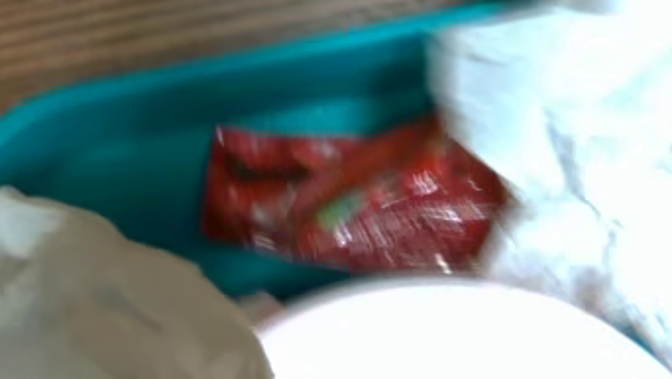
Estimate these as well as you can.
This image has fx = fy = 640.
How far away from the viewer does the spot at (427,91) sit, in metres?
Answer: 0.161
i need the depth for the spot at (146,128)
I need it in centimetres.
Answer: 15.0
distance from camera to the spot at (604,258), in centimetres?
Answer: 13.5
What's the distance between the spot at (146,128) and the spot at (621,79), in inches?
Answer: 4.0
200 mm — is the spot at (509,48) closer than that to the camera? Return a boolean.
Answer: true
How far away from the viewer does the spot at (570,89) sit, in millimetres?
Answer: 130
